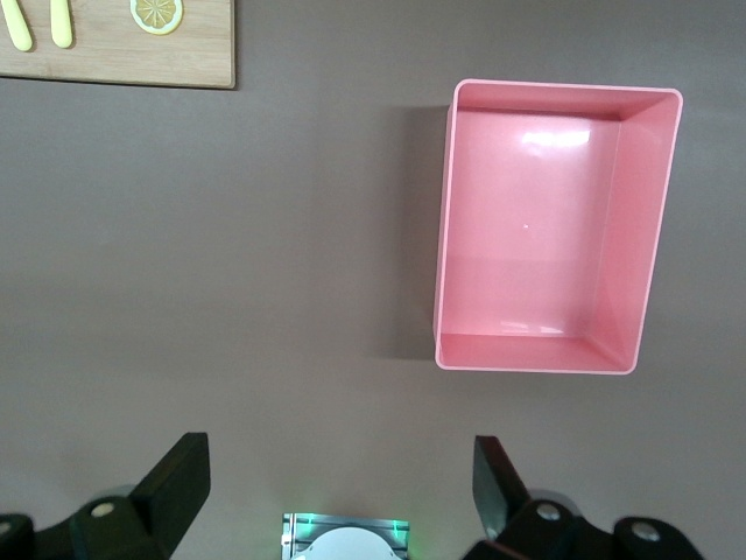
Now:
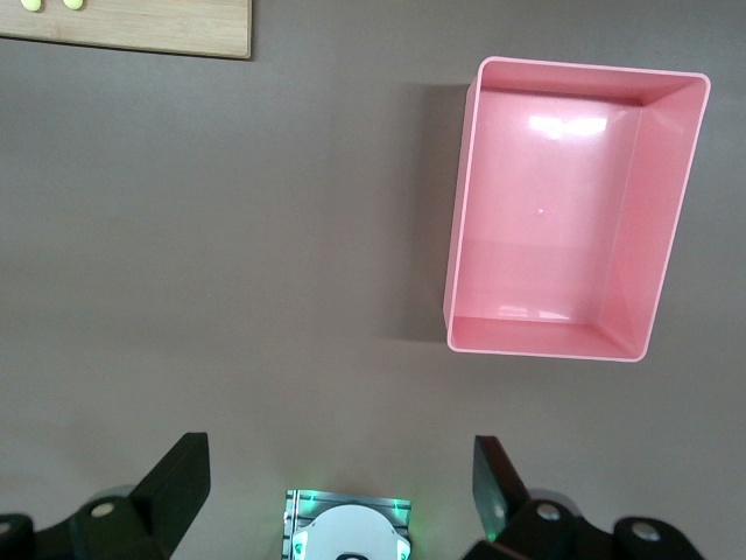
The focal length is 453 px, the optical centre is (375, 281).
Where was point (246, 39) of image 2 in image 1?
[230, 69]
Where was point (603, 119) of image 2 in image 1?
[583, 135]
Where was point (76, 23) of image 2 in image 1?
[66, 61]
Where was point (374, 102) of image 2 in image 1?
[357, 125]
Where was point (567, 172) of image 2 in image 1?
[549, 187]
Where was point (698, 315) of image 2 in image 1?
[689, 325]
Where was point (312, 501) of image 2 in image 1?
[310, 524]
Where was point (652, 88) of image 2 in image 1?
[627, 103]
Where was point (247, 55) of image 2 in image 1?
[232, 85]
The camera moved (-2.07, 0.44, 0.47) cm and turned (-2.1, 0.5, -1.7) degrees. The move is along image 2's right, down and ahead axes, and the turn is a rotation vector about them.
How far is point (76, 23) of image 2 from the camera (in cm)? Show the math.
Match in image 1: (66, 61)
Lens distortion: small
Without the rotation = (66, 61) rotated by (2.1, -0.5, 1.7) degrees = (61, 29)
Disparity in x = 61 - 76 = -15 px
Pixels from centre = 61 - 375 = -314 px
Depth = (focal length · move right - pixels from centre · move ahead) / disparity = (453 · (-2.07) - (-314) · 0.47) / (-15) = (-937.71 - (-147.58)) / (-15) = -790.13 / (-15) = 52.7 cm
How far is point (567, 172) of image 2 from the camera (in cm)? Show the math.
Match in image 1: (549, 187)
Lens distortion: small
Without the rotation = (549, 187) rotated by (2.1, -0.5, 1.7) degrees = (549, 175)
Disparity in x = 549 - 567 = -18 px
Pixels from centre = 549 - 375 = 174 px
Depth = (focal length · move right - pixels from centre · move ahead) / disparity = (453 · (-2.07) - 174 · 0.47) / (-18) = (-937.71 - 81.78) / (-18) = -1019.49 / (-18) = 56.6 cm
